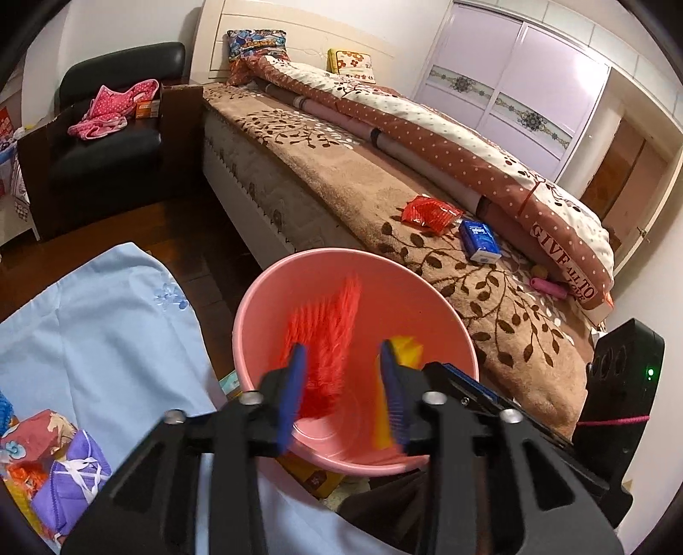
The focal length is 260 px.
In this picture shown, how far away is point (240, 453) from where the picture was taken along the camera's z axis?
0.175 ft

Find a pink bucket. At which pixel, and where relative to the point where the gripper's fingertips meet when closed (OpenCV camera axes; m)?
(427, 299), offset (0.095, -0.015, 0.155)

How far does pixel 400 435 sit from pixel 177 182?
129.3cm

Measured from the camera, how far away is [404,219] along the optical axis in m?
0.400

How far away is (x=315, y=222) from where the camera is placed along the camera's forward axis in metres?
0.502

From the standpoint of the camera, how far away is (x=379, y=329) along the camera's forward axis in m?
0.324

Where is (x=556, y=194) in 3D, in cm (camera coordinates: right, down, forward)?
(42.6, -17.2, 37.1)

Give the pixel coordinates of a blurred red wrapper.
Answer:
(328, 333)

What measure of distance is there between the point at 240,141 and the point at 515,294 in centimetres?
79.6

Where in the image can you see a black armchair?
(106, 141)

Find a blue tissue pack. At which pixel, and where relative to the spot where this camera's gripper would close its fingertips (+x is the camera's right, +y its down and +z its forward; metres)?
(479, 239), offset (0.216, -0.101, 0.241)

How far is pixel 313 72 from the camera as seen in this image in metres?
0.802

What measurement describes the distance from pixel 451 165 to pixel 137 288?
561 mm

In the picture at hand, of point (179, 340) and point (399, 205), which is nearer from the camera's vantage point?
point (179, 340)

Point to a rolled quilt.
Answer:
(469, 141)

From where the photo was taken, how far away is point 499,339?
29.9cm

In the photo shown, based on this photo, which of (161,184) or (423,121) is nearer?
(423,121)

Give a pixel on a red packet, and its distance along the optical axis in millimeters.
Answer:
[429, 213], 391 millimeters

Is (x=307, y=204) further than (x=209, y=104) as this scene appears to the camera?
No

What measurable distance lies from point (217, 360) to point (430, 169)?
0.749 meters

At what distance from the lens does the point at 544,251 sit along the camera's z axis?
38.6 centimetres

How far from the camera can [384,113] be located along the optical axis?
0.562 meters

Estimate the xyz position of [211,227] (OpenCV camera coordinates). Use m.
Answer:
(-0.550, -0.225, 0.991)
